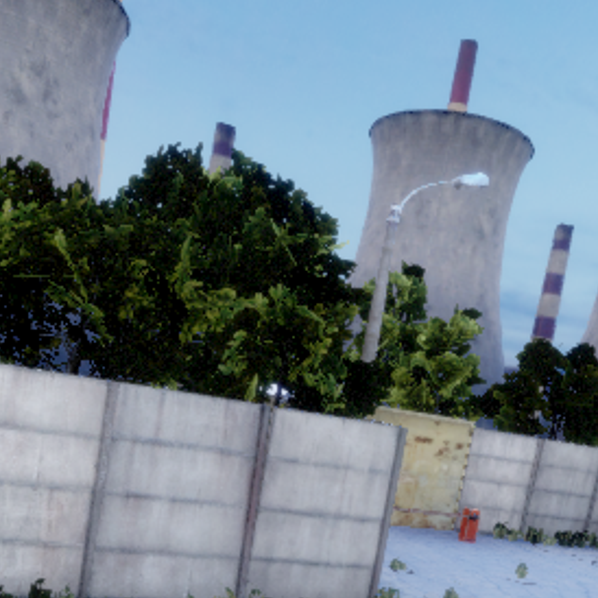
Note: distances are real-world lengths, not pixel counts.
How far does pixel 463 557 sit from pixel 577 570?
3.91 meters

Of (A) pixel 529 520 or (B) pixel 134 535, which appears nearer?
(B) pixel 134 535

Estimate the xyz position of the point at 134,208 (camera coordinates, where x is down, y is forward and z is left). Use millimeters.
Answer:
(-2043, 18684, 4118)

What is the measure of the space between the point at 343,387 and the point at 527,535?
1240 centimetres

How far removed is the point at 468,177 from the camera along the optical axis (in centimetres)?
1886

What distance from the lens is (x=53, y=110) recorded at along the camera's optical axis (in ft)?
280

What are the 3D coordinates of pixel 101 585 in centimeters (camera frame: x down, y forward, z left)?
(490, 1121, 337)

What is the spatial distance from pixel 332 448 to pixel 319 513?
1.27 metres

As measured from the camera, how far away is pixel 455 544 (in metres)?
21.1

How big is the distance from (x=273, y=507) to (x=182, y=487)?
1723 millimetres

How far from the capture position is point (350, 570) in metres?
12.8

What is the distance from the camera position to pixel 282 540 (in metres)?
12.4

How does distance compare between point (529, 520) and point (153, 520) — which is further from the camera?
point (529, 520)

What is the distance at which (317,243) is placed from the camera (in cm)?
1493

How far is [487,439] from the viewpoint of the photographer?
79.1 feet

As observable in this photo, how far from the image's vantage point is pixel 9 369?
11.0 m

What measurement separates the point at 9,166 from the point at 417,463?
49.0 ft

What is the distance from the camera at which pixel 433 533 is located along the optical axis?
73.4 feet

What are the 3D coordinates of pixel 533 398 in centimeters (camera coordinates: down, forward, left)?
(421, 2823, -967)

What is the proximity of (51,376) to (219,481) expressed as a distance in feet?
11.0
